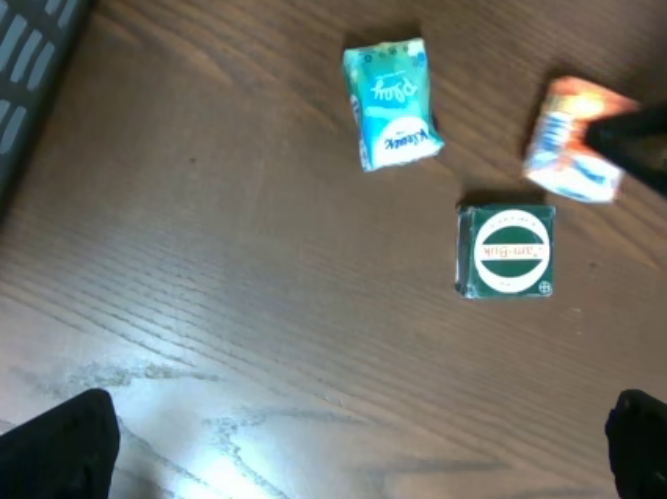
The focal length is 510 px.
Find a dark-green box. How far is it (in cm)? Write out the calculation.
Location: (506, 231)
Opposite edges: (457, 251), (553, 251)
Size in pixels = 553 - 457 = 96 px
Real size ≈ 6.6 cm
Distance from the camera = focal length · real size / size in pixels = 510 · 6.6 / 96 = 35.1 cm
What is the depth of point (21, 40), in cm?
22.6
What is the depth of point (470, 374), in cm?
37.0
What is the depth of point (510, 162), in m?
0.366
